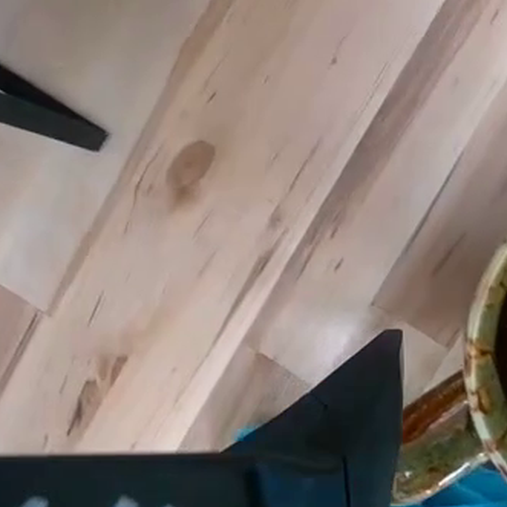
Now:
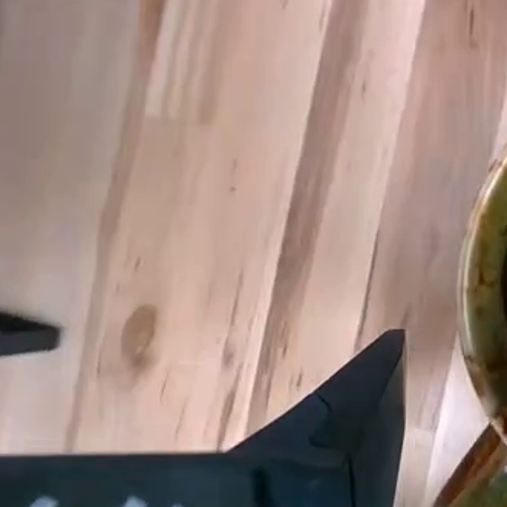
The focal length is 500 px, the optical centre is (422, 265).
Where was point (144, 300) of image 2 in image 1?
[207, 137]
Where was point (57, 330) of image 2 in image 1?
[105, 133]
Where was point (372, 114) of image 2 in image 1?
[494, 44]
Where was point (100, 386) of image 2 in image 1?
[134, 203]
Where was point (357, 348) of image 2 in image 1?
[404, 252]
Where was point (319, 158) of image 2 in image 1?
[428, 65]
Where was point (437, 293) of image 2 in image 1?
[494, 229]
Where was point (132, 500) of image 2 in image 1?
on the gripper
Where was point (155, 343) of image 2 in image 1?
[205, 182]
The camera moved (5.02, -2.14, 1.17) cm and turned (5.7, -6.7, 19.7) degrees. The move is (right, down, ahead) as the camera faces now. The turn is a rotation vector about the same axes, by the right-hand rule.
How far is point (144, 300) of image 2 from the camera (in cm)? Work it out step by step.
Same point in image 1: (207, 137)
Lens distortion: small
With the camera's turn undone = (207, 137) rotated by (-5.7, 6.7, -19.7) degrees = (254, 258)
Parallax in x = 254 - 144 = 110 px
Pixels from centre = 254 - 422 = -168 px
Depth = (focal length * move right - pixels from centre * move ahead) / parallax = (500 * 5.02 - (-168) * 1.17) / 110 = (2510 - (-196.56)) / 110 = 2706.56 / 110 = 24.6 cm
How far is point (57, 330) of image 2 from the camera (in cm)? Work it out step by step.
Same point in image 1: (105, 133)
Lens distortion: too large to triangulate
Depth by eye ≈ 25.2 cm
